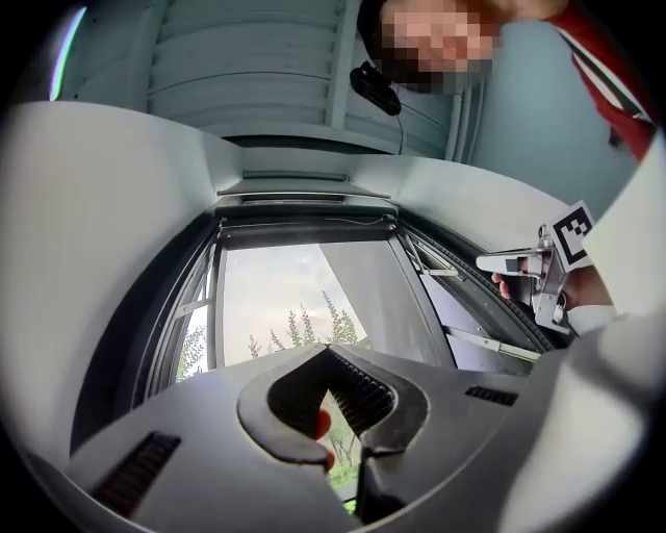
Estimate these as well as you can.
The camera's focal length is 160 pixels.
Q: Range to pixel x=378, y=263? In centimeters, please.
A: Approx. 60.6 cm.
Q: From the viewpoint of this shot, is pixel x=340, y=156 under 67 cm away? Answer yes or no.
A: No.
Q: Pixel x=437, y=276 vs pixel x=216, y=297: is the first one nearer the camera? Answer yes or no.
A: No.
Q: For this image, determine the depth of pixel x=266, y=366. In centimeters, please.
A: Approx. 6.9 cm.
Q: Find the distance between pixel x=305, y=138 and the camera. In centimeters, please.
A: Approx. 103.5 cm.
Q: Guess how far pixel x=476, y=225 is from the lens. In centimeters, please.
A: Approx. 37.8 cm.
